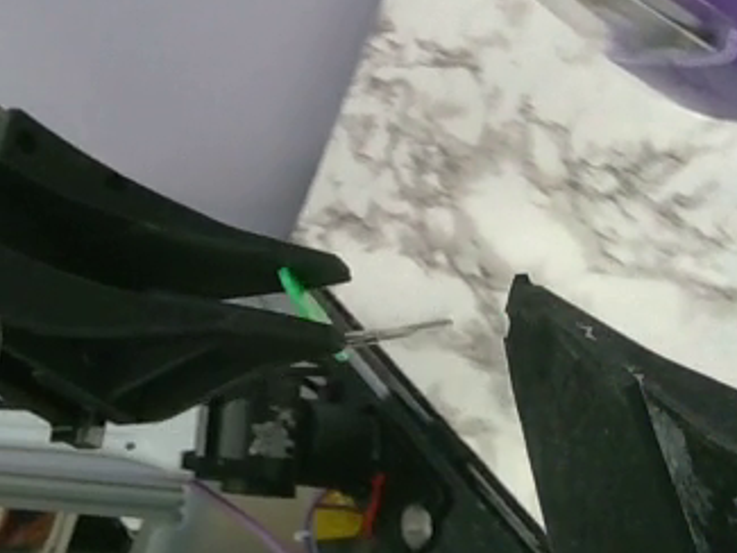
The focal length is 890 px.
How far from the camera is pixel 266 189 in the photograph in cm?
88.7

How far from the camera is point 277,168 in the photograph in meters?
0.882

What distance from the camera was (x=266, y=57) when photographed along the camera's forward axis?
2.706ft

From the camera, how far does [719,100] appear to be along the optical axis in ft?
1.491

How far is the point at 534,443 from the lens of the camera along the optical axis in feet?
0.451

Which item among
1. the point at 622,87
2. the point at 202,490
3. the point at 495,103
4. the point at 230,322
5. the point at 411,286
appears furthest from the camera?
the point at 202,490

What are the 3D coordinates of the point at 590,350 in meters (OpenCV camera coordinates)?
(0.027, 0.009, 0.113)

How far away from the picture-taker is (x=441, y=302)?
653 millimetres

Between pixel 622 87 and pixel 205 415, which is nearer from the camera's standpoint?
pixel 622 87

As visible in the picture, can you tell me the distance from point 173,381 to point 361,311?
44.8 cm

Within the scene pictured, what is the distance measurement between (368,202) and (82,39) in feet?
0.944

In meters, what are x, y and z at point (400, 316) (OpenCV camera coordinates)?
(0.023, 0.029, 0.695)

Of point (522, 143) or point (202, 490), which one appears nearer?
point (522, 143)

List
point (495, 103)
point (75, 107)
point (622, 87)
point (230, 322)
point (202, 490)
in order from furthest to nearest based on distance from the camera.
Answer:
point (202, 490)
point (75, 107)
point (495, 103)
point (622, 87)
point (230, 322)

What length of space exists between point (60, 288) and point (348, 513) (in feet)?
1.576

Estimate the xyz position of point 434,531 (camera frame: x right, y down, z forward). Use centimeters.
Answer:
(4.2, 16.6, 61.1)

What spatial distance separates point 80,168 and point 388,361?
45.3 centimetres

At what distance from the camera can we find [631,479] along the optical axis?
0.100 meters

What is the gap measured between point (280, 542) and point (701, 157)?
0.478 metres

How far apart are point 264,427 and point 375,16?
0.440m

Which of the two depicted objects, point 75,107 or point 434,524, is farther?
point 75,107

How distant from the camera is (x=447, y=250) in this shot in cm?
65.9

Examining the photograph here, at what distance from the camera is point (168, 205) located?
282mm
